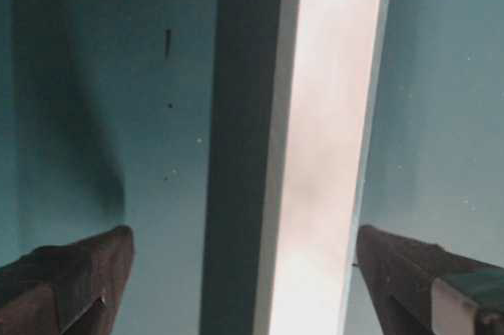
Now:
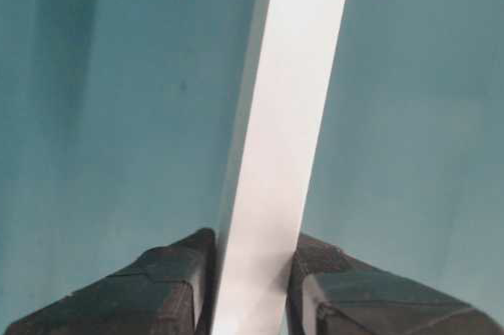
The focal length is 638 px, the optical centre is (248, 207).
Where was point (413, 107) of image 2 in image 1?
out of view
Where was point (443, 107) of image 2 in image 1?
out of view
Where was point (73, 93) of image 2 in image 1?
out of view
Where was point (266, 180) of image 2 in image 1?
moved
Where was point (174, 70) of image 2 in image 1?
out of view
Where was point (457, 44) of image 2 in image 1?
out of view
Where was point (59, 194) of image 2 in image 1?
out of view
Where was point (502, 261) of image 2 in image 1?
out of view
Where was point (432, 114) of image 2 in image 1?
out of view
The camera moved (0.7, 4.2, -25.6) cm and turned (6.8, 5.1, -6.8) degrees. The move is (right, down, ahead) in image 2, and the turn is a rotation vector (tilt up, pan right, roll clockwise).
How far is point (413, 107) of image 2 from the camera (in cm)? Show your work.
Same point in image 1: out of view, so can't triangulate
Depth ≈ 43.4 cm
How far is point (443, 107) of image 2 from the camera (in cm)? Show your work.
Same point in image 1: out of view, so can't triangulate
Depth ≈ 43.5 cm
